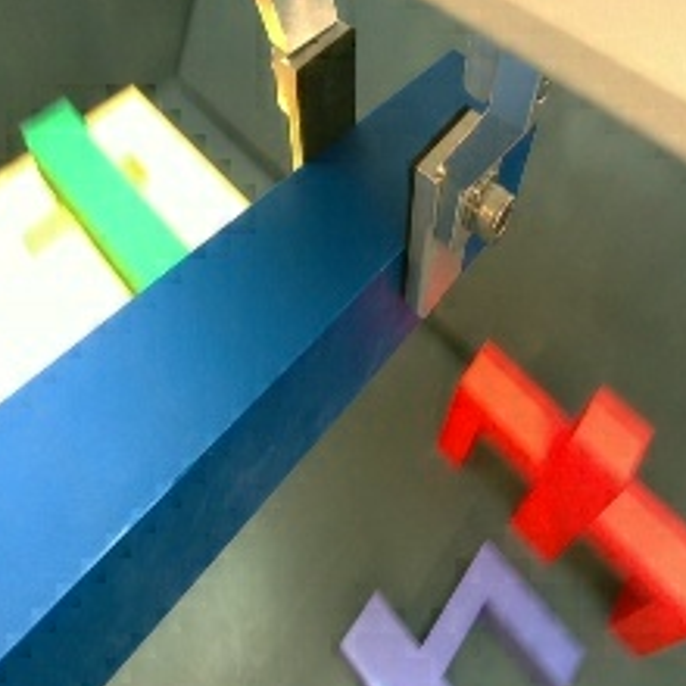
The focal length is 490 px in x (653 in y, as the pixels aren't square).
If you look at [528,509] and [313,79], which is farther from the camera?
[528,509]

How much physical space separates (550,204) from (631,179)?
5.1cm

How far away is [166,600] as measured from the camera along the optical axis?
4.23 inches

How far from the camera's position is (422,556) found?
0.321 m

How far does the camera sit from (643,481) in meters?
0.329

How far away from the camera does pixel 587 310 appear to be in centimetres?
33.7

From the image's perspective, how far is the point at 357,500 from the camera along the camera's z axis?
335 mm

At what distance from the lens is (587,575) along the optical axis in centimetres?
32.0

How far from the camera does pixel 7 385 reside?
29.9 centimetres

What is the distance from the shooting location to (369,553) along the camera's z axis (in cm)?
32.0

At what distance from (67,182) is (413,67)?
0.872ft

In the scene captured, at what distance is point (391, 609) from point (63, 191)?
306 millimetres

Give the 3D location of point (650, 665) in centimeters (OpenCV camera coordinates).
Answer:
(19.0, 15.0, 29.8)

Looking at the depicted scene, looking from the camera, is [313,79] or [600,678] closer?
[313,79]

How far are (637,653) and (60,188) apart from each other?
444 mm

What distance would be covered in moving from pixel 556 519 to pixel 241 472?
0.245 m

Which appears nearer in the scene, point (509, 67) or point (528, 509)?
point (509, 67)

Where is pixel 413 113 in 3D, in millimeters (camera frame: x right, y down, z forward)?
(22, -55, 154)

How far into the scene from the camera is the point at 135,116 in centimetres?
41.0

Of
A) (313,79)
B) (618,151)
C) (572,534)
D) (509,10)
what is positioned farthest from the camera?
(618,151)

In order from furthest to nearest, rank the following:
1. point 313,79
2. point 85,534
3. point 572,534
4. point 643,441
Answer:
point 572,534, point 643,441, point 313,79, point 85,534

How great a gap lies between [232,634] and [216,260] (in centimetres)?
23.3

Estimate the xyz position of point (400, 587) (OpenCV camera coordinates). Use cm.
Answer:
(3.7, 11.7, 31.2)
